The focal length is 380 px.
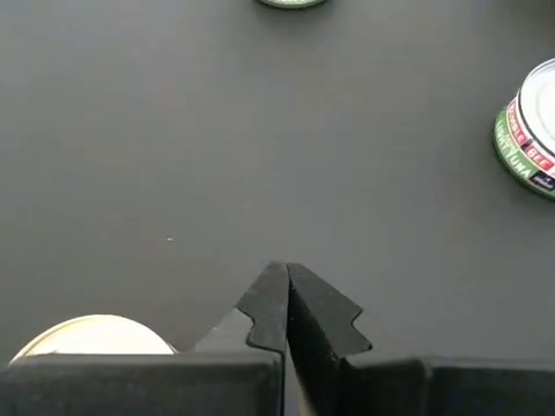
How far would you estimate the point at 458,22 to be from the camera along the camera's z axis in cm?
29.7

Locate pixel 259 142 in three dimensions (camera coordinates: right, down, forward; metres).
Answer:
(-0.012, -0.043, 0.248)

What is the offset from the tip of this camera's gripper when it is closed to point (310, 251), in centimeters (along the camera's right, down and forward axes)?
(1.5, 0.6, 10.6)

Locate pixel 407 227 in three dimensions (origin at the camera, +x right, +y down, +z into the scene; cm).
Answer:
(7.5, 1.1, 22.3)

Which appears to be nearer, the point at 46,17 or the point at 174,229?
the point at 174,229

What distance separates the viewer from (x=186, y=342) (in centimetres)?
19.3

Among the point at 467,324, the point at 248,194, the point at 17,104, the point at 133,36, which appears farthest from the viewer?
the point at 133,36

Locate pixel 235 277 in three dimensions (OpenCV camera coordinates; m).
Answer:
(-0.024, 0.039, 0.208)

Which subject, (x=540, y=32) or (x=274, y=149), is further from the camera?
(x=540, y=32)

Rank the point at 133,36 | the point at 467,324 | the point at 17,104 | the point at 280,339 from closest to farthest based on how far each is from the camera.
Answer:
the point at 280,339, the point at 467,324, the point at 17,104, the point at 133,36

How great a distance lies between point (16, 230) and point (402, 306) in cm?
23.0

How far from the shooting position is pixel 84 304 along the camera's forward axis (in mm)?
200

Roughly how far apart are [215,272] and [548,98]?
0.707 ft

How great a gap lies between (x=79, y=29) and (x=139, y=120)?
0.112m

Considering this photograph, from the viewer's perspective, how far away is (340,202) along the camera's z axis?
230 millimetres

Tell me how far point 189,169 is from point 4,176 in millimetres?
123

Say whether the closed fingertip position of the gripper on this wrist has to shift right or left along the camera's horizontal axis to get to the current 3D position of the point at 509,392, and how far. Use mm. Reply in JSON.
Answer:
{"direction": "right", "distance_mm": 18}

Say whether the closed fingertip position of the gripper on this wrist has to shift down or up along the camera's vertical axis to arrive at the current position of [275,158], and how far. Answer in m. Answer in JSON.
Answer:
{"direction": "up", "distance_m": 0.051}

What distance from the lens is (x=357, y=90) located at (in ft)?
0.877

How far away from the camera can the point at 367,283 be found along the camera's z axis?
8.21 inches

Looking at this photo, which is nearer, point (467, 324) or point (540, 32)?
point (467, 324)

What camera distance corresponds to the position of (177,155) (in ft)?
0.795

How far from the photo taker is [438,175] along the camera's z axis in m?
0.239

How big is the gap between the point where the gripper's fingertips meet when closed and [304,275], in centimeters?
1.5

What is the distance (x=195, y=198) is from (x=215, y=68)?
0.107 m

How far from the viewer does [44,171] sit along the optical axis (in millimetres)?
236

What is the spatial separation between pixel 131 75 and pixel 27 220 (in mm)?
126
